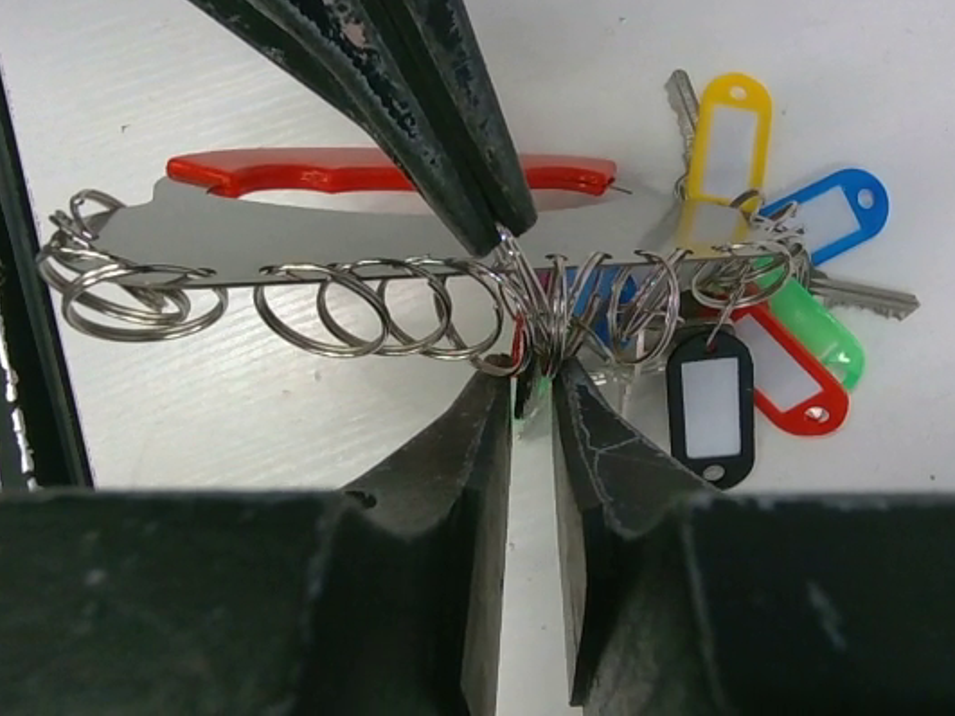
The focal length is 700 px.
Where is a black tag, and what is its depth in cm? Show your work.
Location: (707, 373)
Opposite edges: (669, 409), (752, 406)
Apparent size = √((752 - 669)² + (409 - 406)²) = 83 px
Physical size ≈ 2.2 cm
Distance from the camera = focal length · physical size / apparent size = 700 · 2.2 / 83 = 18.6 cm
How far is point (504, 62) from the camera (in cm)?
21.9
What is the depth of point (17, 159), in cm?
21.6
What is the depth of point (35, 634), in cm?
3.0
